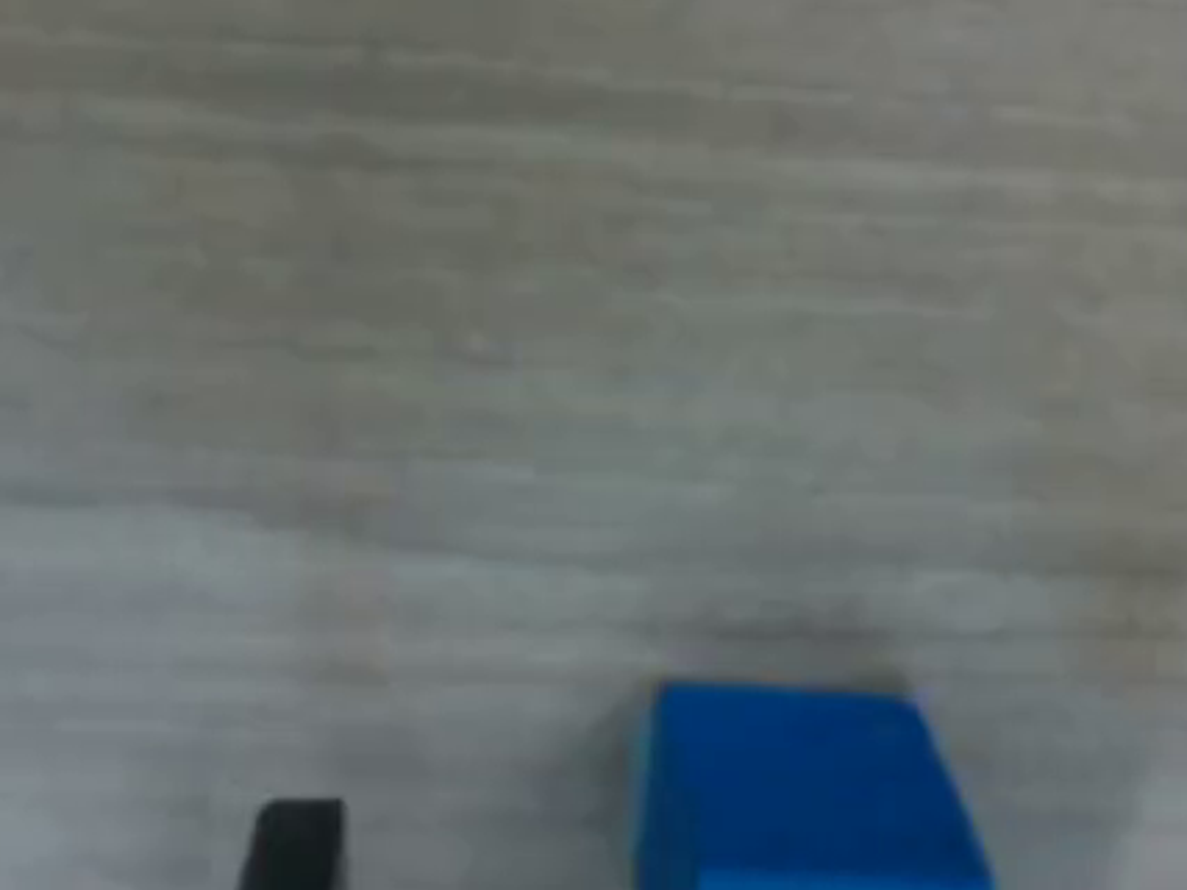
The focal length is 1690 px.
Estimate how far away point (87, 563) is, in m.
0.157
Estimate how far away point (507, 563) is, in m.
0.158
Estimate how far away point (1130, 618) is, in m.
0.162
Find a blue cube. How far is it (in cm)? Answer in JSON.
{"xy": [796, 807], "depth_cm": 14.7}
